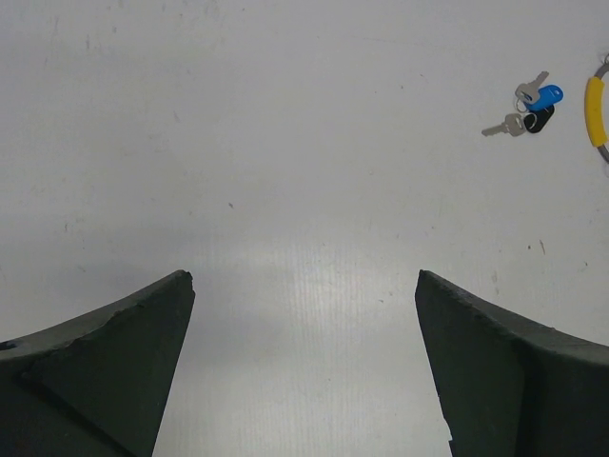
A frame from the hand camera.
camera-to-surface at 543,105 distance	0.40 meters
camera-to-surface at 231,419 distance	0.31 meters
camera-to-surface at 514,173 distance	0.39 meters
